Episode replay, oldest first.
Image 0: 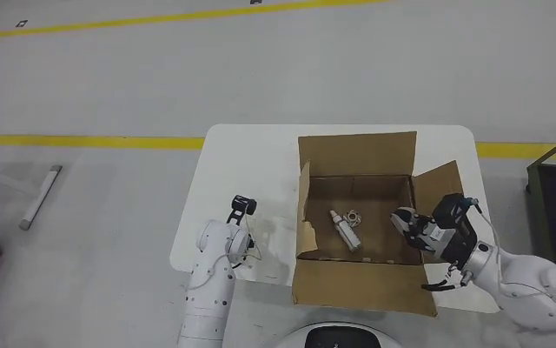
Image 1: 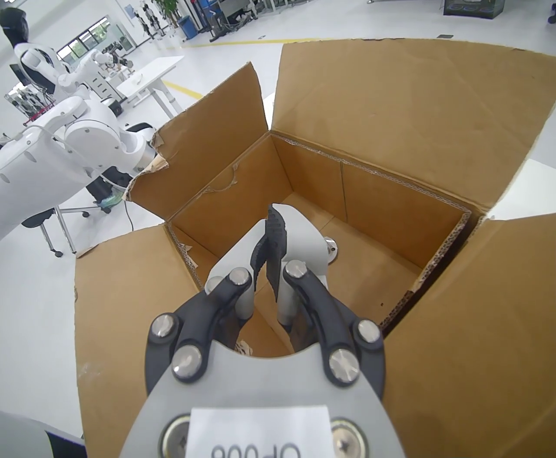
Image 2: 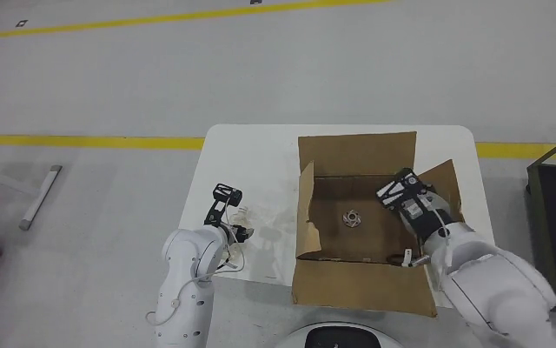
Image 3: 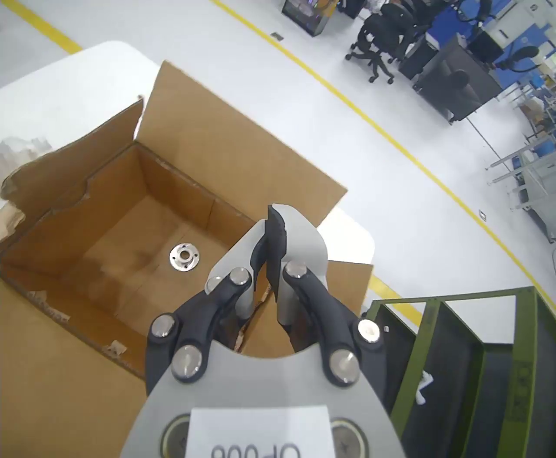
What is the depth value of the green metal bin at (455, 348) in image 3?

797 mm.

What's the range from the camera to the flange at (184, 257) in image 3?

419 mm.

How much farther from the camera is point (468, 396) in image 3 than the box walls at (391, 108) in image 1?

534 mm.

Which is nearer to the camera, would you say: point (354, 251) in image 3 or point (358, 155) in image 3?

Point (354, 251) in image 3.

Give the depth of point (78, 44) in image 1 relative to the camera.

3985 mm.

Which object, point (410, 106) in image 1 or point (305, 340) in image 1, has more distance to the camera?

Point (410, 106) in image 1.

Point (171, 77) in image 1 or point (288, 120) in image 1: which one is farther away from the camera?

Point (171, 77) in image 1.

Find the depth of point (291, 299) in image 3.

86 mm.

